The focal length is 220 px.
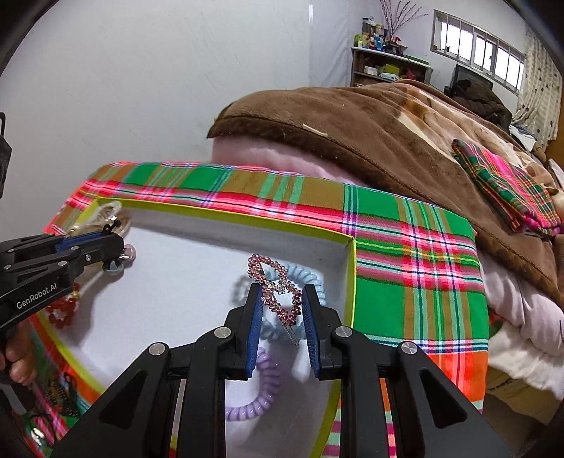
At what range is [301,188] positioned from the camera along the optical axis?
8.46 inches

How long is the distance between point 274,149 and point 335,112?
13.4 cm

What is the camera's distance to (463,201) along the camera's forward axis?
27.7 centimetres

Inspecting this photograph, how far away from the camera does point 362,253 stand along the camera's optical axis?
0.166 m

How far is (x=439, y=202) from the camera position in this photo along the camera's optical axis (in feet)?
0.804

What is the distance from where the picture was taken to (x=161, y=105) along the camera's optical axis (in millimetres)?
671

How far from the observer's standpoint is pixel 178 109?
0.743 meters

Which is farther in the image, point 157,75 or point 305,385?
point 157,75

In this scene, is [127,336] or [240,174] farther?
[240,174]

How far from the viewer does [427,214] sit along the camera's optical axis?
0.621ft

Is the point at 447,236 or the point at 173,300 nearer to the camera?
the point at 173,300

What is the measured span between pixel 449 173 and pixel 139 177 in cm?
54.1

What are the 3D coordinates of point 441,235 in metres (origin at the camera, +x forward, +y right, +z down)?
(0.170, 0.158, -0.001)

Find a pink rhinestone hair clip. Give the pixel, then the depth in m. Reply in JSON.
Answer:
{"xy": [279, 291], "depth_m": 0.128}

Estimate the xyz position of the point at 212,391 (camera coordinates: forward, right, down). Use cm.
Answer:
(4.7, -1.9, 4.3)

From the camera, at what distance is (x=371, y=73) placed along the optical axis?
145.5 centimetres

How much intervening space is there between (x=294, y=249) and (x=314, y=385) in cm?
9.3

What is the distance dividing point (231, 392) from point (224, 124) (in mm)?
377
